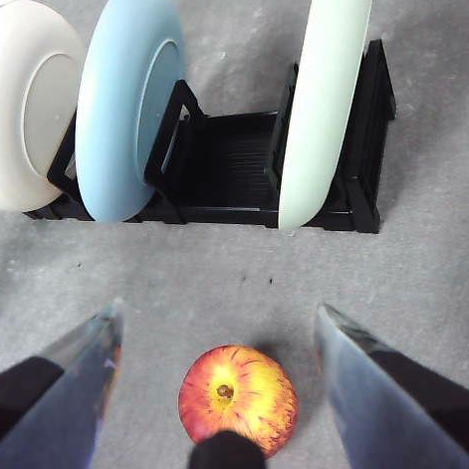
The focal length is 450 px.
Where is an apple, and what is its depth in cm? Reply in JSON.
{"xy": [237, 394], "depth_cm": 27.0}
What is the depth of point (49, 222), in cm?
52.5
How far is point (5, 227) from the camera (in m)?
0.56
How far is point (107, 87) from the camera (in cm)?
28.7
